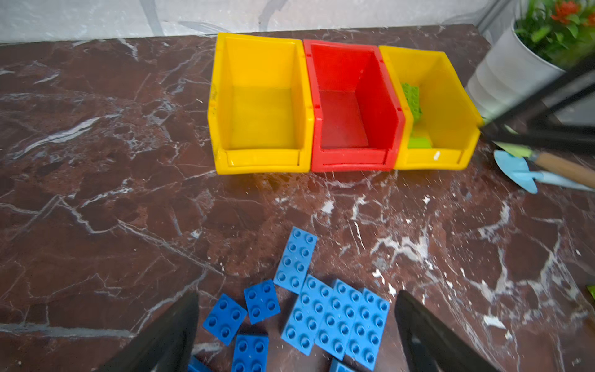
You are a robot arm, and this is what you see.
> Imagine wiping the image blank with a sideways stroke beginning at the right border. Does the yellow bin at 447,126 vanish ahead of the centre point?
yes
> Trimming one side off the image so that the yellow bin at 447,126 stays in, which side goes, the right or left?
left
